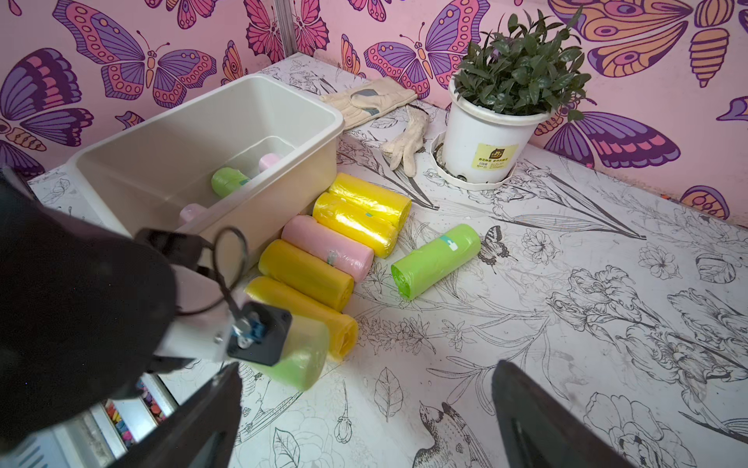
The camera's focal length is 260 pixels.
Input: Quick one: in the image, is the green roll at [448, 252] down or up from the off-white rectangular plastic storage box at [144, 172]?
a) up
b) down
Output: b
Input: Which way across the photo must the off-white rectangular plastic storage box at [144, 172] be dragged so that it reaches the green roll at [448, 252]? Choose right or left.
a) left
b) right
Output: b
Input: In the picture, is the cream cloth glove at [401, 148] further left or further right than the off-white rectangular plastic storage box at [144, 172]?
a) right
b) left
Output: a
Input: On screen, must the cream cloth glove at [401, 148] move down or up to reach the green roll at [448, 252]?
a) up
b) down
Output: b
